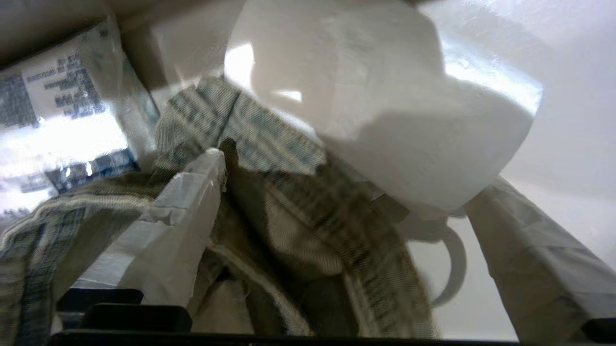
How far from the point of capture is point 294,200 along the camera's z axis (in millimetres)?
97

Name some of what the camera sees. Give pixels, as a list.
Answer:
- white paper roll [385, 105]
- grey-green denim garment [288, 207]
- printed plastic packet [58, 96]
